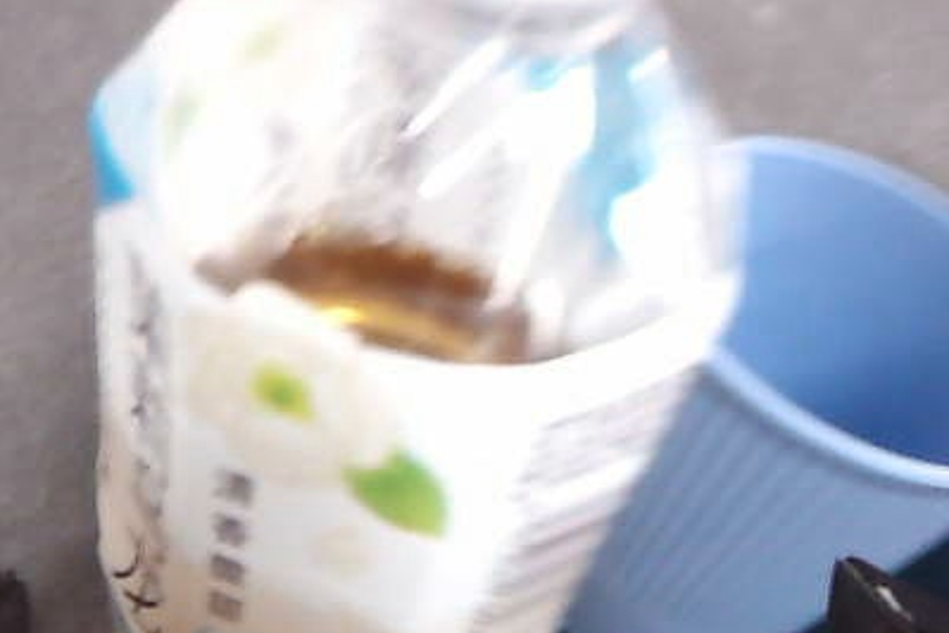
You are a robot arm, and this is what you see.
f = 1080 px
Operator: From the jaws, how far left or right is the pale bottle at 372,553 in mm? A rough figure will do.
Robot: 7 mm left.
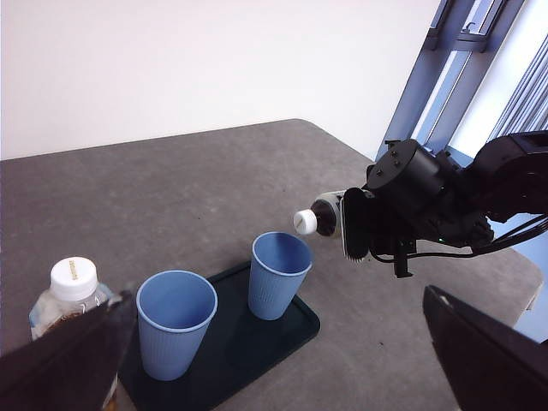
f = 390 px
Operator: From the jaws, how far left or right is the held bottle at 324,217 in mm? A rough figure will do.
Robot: 54 mm right.
